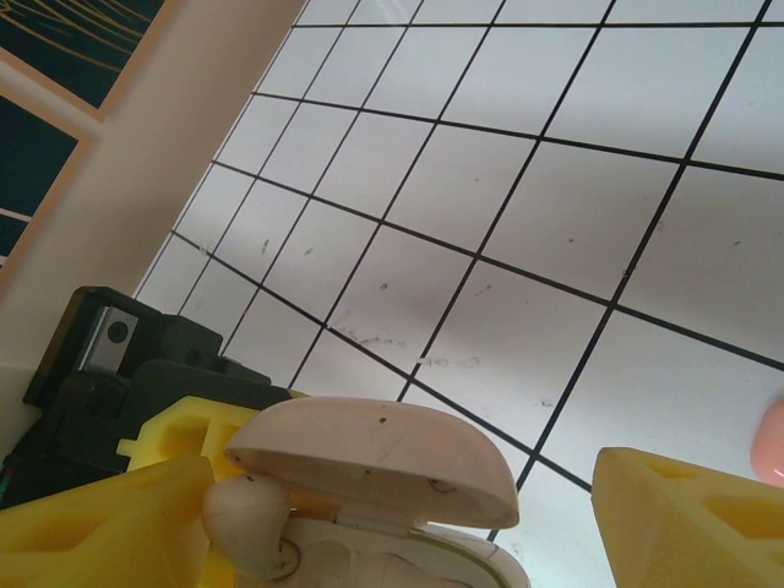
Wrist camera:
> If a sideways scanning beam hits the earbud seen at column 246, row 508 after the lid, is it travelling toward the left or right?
Left
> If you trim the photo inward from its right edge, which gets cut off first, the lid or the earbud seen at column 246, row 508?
The lid
